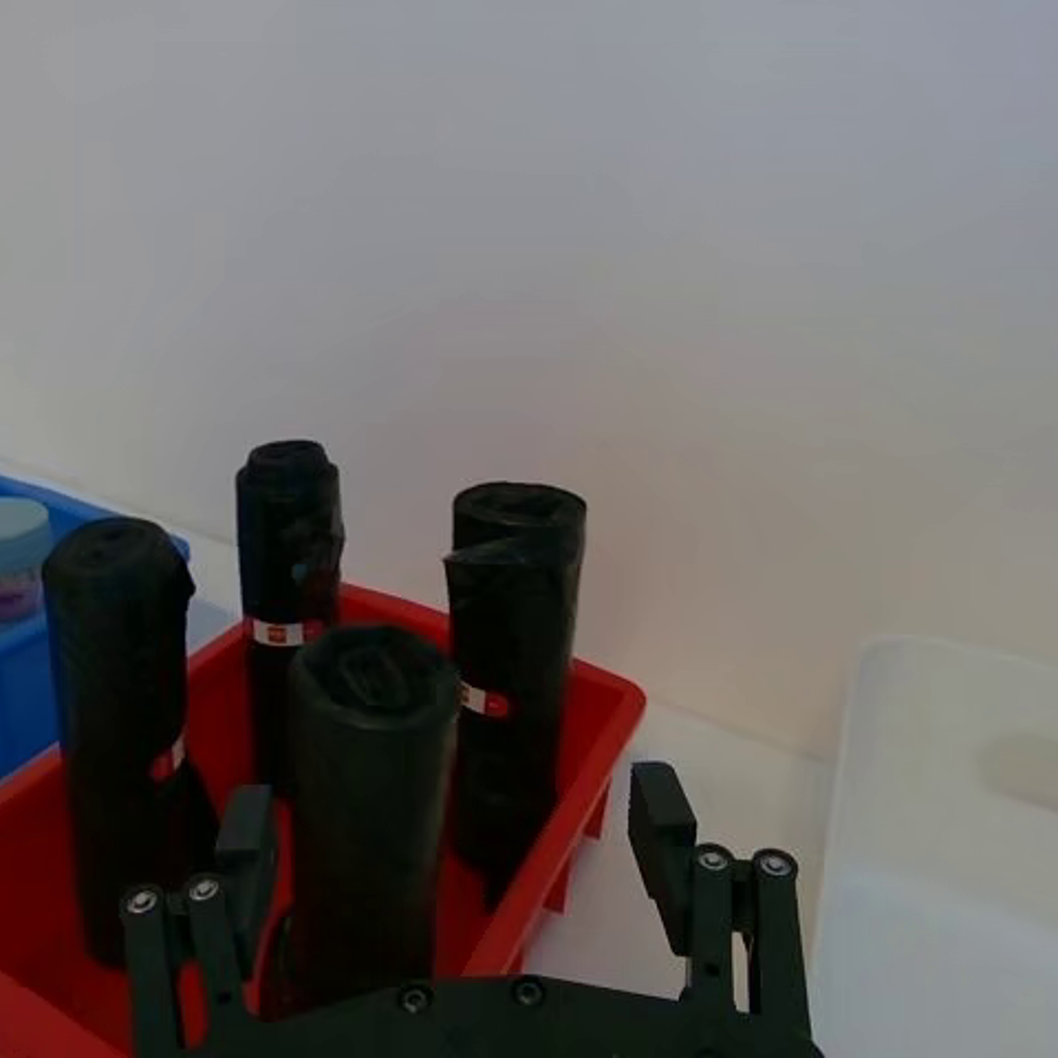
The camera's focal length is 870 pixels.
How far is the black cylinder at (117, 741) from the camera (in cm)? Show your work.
True span ≈ 3.6 cm
Edges: (62, 747), (183, 734)
Span in the image = sqrt((183 - 62)^2 + (747 - 734)^2) = 122 px
Distance from the camera = focal length * true span / span in the image = 870 * 3.6 / 122 = 25.7 cm
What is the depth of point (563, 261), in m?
0.418
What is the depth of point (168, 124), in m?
0.506
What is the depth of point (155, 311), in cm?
56.6
